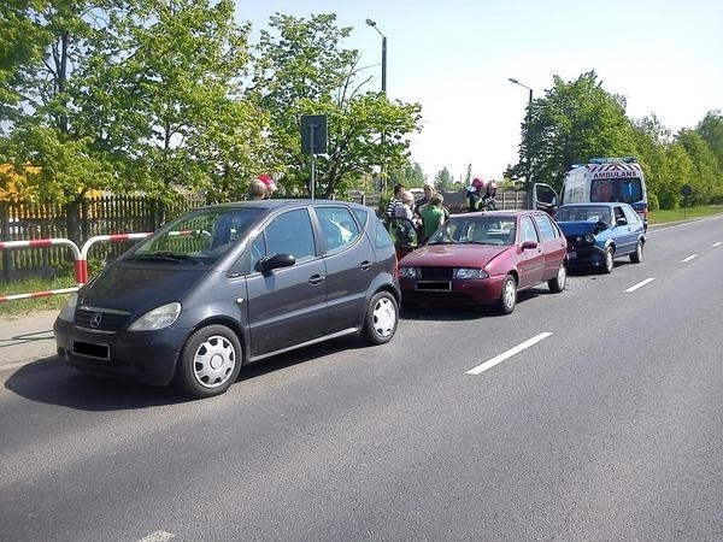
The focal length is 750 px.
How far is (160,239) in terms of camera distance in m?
7.42

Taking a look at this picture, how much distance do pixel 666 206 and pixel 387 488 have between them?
74.1 meters

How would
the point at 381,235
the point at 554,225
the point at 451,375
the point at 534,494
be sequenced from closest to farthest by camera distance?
1. the point at 534,494
2. the point at 451,375
3. the point at 381,235
4. the point at 554,225

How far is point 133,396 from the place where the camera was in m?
6.27

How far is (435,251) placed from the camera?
1130 centimetres

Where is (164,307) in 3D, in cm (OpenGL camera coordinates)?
(-160, -30, -604)

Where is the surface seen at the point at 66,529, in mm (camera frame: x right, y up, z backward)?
(-1486, -1304, -3758)

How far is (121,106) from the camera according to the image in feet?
45.5

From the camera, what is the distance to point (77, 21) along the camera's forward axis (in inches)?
510

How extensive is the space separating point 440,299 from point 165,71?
24.5 feet

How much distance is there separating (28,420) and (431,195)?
1016cm

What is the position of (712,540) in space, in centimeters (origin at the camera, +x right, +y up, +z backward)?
(171, -131, -363)

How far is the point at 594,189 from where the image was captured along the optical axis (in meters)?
27.8

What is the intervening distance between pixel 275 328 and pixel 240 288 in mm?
551

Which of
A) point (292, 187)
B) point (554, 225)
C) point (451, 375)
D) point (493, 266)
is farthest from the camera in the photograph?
point (292, 187)

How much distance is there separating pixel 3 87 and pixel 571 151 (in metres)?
35.3

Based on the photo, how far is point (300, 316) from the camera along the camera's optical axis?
7109 mm

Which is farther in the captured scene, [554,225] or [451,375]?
[554,225]

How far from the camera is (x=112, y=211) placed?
50.9ft

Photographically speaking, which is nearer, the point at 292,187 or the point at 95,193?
the point at 95,193

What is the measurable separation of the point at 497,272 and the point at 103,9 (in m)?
9.18

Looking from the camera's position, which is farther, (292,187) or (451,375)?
(292,187)

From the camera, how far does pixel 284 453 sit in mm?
4871
